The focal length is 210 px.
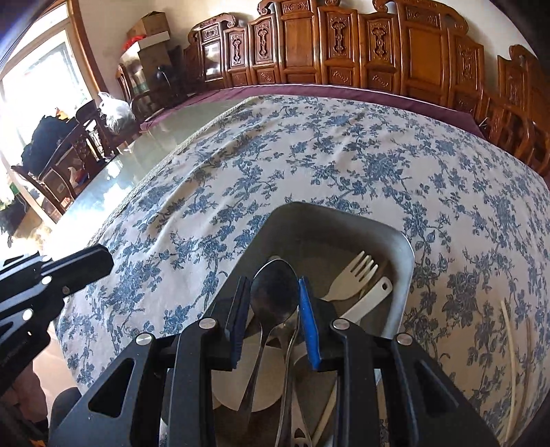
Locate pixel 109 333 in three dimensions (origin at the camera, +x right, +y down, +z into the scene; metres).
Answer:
(-0.207, 0.128, 0.184)

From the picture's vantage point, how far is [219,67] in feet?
3.900

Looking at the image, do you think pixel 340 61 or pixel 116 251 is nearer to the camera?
pixel 116 251

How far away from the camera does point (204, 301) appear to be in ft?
0.650

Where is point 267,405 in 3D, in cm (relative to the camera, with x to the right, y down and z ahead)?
(-0.4, 12.4, 11.5)

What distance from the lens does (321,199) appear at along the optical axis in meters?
0.254

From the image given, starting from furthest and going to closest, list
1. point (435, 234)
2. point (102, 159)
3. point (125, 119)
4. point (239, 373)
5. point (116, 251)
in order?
point (125, 119), point (102, 159), point (116, 251), point (435, 234), point (239, 373)

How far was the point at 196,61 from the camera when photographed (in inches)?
48.03

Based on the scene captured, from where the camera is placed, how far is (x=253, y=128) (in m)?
0.406

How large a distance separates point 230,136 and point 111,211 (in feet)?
0.985

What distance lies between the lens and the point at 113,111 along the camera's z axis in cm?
117.6

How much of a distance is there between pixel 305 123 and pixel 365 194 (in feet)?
0.766

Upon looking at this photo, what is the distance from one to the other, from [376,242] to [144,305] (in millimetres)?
254

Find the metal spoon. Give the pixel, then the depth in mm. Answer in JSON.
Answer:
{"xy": [275, 292], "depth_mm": 114}

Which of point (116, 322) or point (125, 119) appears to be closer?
point (116, 322)

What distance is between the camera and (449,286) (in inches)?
6.06

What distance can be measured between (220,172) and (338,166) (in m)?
0.188

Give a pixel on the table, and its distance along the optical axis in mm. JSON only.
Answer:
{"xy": [309, 165], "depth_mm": 298}

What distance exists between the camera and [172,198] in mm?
308

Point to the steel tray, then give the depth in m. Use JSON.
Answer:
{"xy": [402, 272], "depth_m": 0.146}
